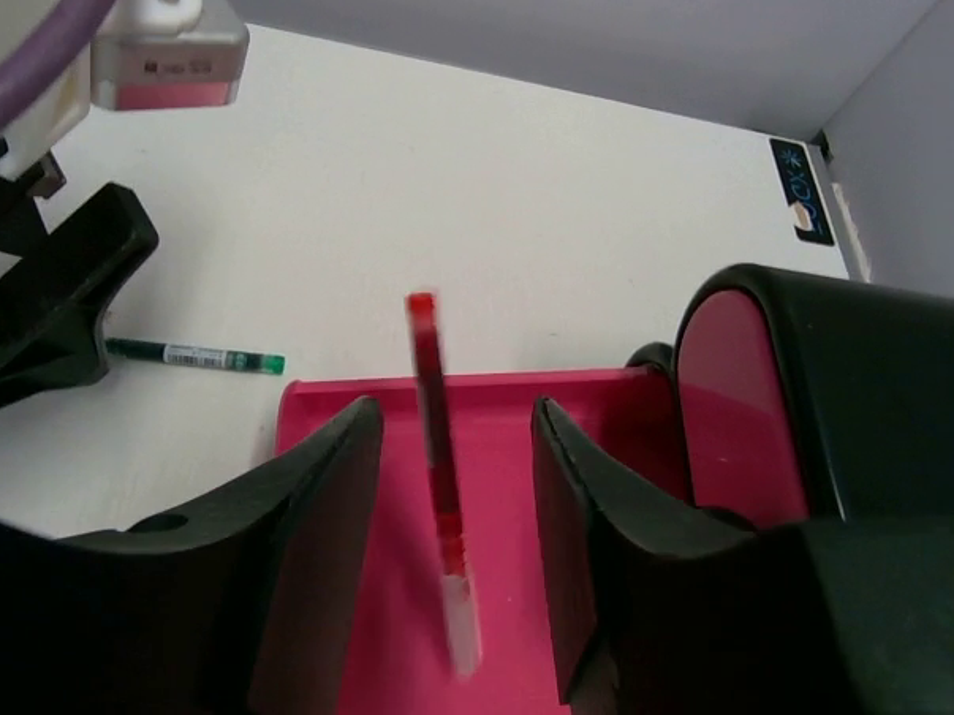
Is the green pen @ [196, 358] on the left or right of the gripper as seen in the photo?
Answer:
The answer is left.
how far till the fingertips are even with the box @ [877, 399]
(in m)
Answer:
0.019 meters.
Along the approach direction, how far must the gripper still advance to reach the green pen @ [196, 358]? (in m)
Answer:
That'd be 0.115 meters.
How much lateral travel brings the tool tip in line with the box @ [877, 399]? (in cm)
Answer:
12.0 centimeters to the right to line up with the box @ [877, 399].
